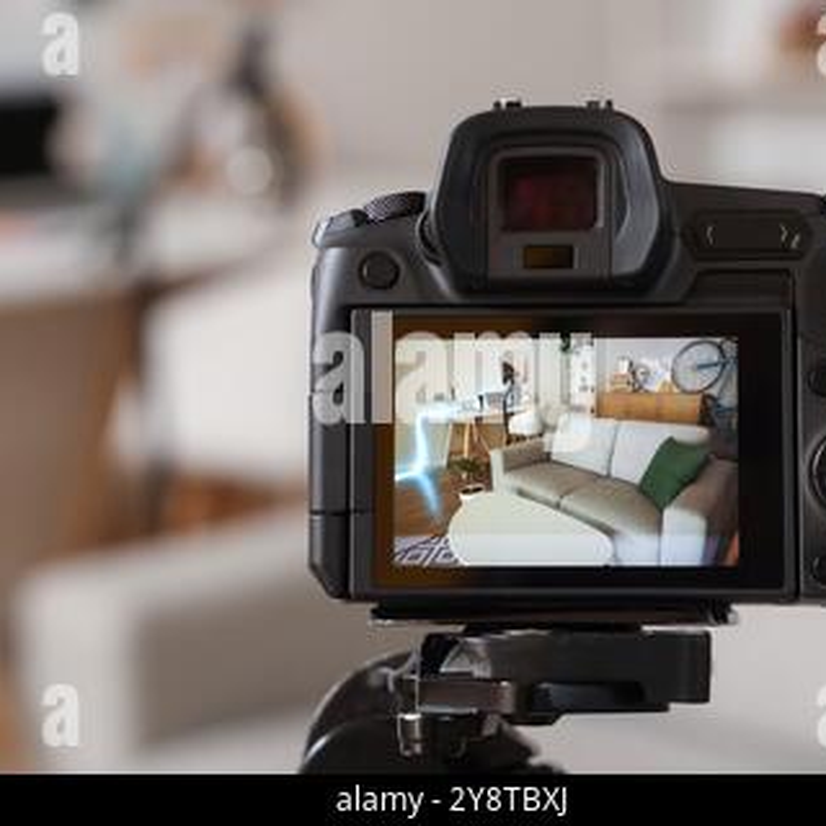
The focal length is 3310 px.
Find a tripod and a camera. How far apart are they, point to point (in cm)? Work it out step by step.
Tripod: at (499, 695), depth: about 66.3 cm
Camera: at (646, 385), depth: about 65.4 cm
Offset across the image: about 6.8 cm
Depth offset = 66.3 - 65.4 = 0.9 cm
Straight-line distance = sqrt(offset across the image^2 + depth offset^2) = sqrt(6.8^2 + 0.9^2) = 6.9 cm
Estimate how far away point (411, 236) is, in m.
0.657
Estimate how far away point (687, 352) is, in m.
0.657
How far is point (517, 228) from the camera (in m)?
0.656
